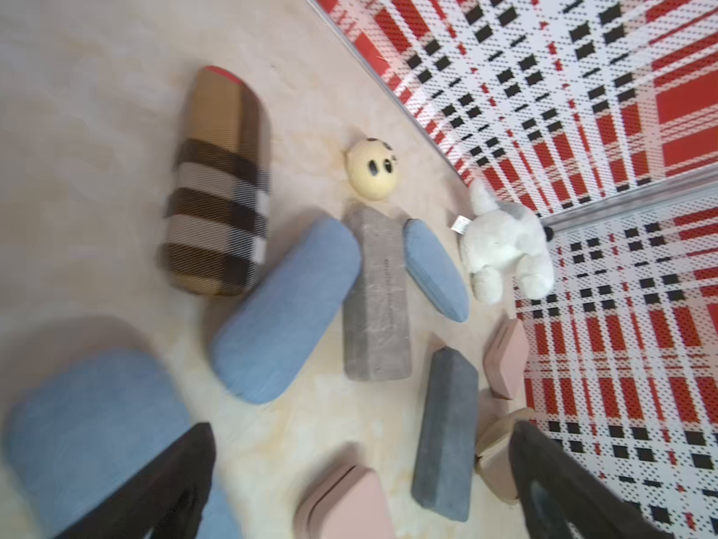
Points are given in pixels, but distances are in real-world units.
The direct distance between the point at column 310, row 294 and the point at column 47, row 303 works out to 143 millimetres.
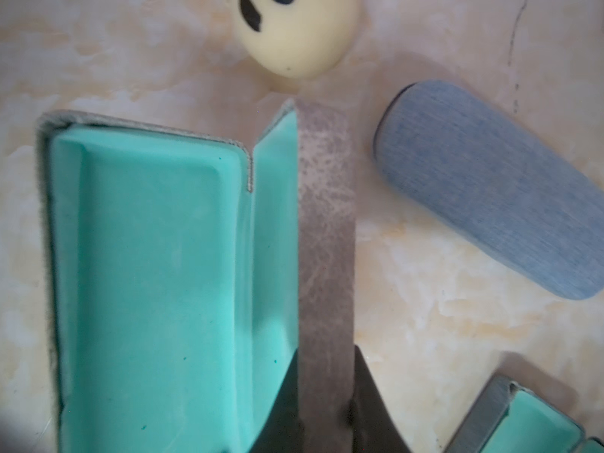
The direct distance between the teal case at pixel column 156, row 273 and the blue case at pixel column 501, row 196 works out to 171 millimetres.
